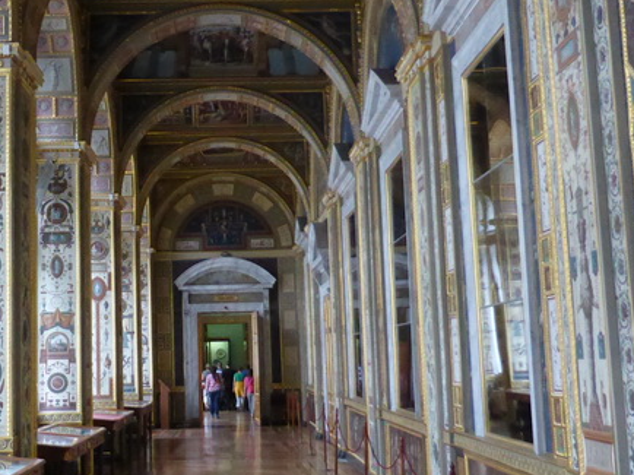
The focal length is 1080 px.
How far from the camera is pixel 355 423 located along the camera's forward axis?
1748cm

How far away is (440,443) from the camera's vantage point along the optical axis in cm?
1060

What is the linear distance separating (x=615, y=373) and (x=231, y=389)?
3150 cm

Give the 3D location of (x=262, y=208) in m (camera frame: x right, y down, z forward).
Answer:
(-1.55, -0.83, 30.28)

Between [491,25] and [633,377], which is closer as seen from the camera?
[633,377]

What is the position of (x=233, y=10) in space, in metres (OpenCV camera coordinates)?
(-1.20, -3.24, 15.28)

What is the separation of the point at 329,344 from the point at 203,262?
357 inches

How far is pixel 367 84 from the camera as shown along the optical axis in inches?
553

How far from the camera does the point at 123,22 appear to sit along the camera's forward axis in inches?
603

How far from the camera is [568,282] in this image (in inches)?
238

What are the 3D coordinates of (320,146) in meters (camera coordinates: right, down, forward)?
(0.05, -1.65, 19.72)

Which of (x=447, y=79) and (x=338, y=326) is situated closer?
(x=447, y=79)

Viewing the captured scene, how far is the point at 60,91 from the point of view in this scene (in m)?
14.6

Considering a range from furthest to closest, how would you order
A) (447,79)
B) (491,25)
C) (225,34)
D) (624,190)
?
1. (225,34)
2. (447,79)
3. (491,25)
4. (624,190)

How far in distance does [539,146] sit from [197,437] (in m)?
18.8

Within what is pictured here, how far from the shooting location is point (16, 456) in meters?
10.1

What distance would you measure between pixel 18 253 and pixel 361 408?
751 cm

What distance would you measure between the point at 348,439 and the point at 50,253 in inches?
259

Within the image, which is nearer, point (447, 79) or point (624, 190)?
point (624, 190)

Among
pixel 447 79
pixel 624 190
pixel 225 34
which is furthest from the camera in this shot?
pixel 225 34

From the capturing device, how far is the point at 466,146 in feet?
29.8

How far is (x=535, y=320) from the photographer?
7.58 m

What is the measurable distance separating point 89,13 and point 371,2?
399 cm
